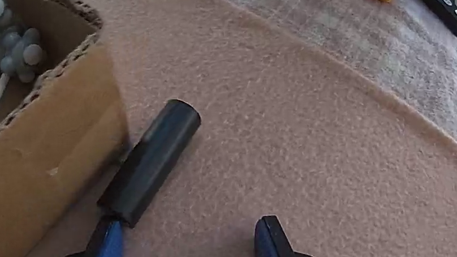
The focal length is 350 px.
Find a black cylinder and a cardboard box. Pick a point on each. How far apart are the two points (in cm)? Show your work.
Black cylinder: at (150, 161), depth: about 12.9 cm
Cardboard box: at (59, 131), depth: about 9.3 cm
Offset across the image: about 2.4 cm
Depth offset = 12.9 - 9.3 = 3.6 cm
Straight-line distance = sqrt(offset across the image^2 + depth offset^2) = sqrt(2.4^2 + 3.6^2) = 4.3 cm
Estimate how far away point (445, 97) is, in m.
0.167
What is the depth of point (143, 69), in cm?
16.7
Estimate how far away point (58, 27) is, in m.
0.111
